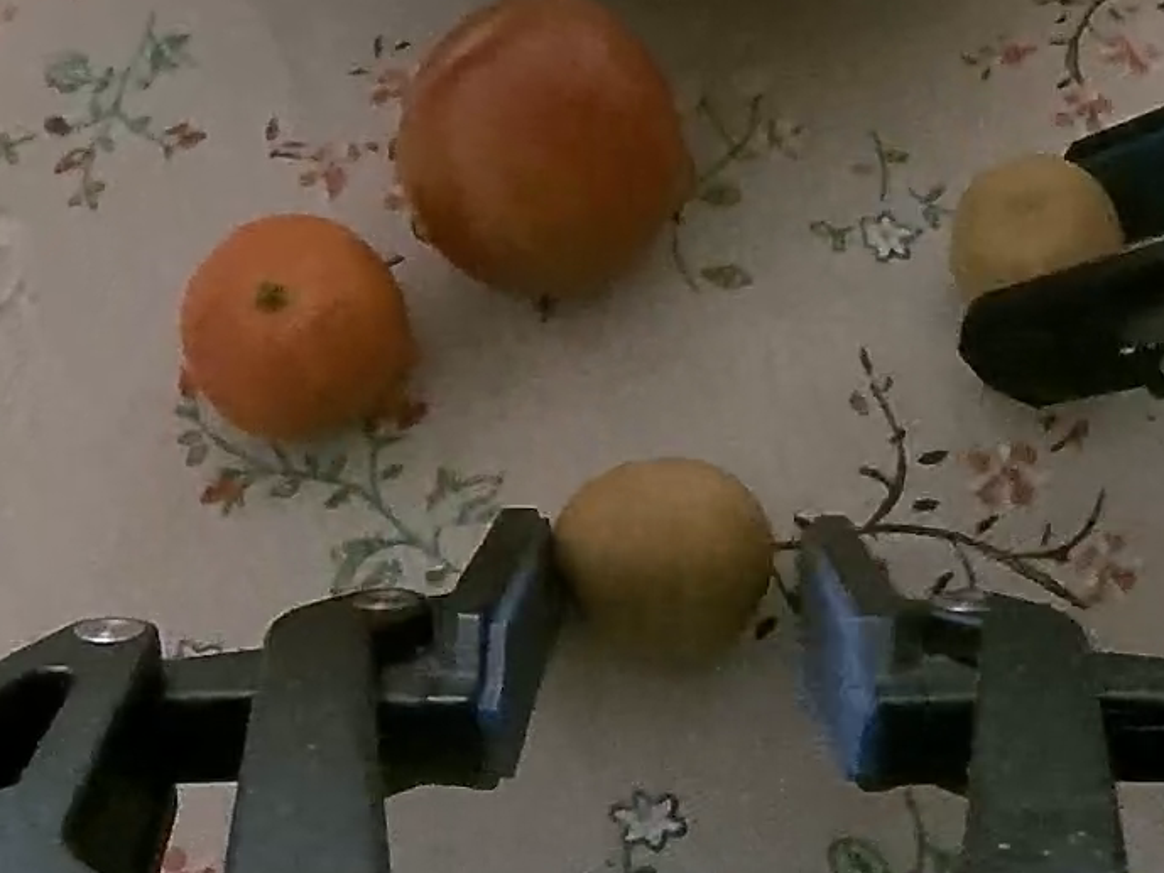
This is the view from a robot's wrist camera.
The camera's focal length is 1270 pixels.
Operator: If I stand where the camera is, which way do I move my hand to go from the mandarin at <293, 323> to the large red-orange fruit at <544, 144>, right or left?
Robot: right
Operator: Spin the picture half a turn in its own plane. Which side of the mandarin at <293, 323> is the large red-orange fruit at <544, 144> on then, left or right?
Robot: left
Operator: In image coordinates where y increases downward, which object has the bigger y value: the large red-orange fruit at <544, 144> or the mandarin at <293, 323>?
Robot: the mandarin
